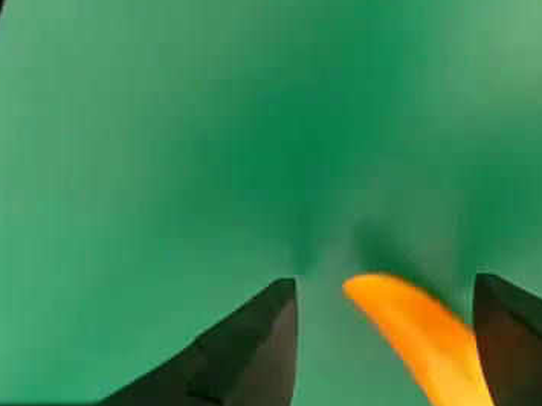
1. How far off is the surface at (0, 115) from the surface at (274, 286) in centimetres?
7.9 cm
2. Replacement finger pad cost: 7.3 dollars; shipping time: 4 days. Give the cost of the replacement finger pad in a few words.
7.3 dollars
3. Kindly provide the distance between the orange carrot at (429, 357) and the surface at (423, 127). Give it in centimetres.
5.1 cm
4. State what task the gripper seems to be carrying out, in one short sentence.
The gripper seems to be positioned to pick up the orange object between its fingers.
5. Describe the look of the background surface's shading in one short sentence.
The green surface looks smooth, with soft, blurry patches of darker shading.
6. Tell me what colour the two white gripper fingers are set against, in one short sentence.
The gripper fingers are actually dark, nearly black, rather than white, and they are set against green.
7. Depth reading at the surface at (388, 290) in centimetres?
10.9 cm
